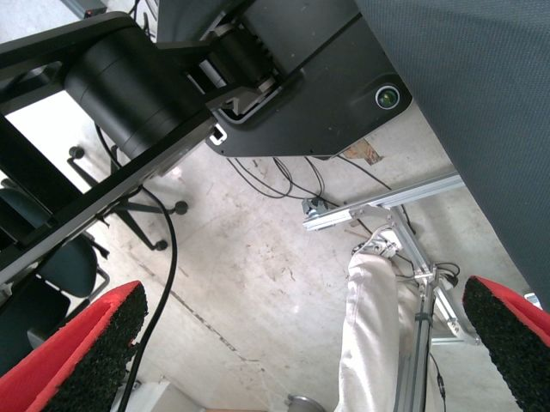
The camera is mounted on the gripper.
What's the camera depth reading for pixel (286, 284)?
Answer:
about 187.3 centimeters
What's the camera depth reading for pixel (324, 310)?
Answer:
about 187.4 centimeters
What's the camera depth reading for pixel (229, 116)?
Answer:
about 89.5 centimeters
